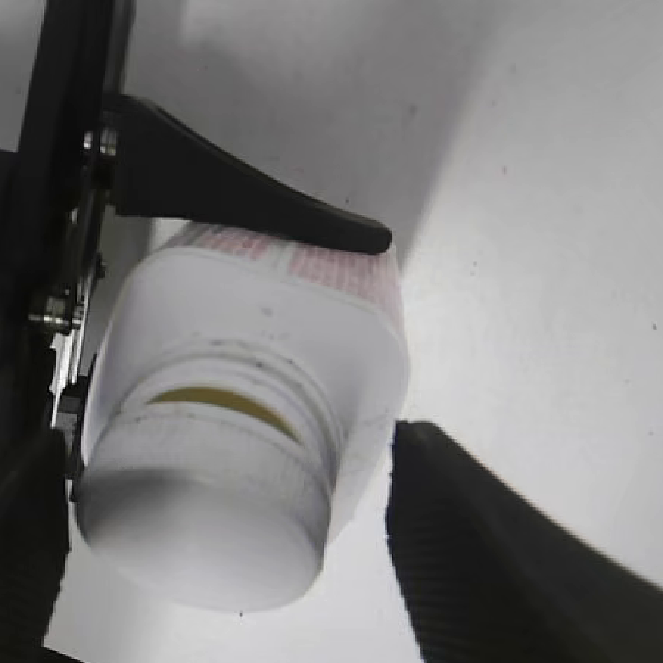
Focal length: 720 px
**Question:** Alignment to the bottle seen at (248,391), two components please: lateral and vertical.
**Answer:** 0.3 centimeters right and 1.9 centimeters up

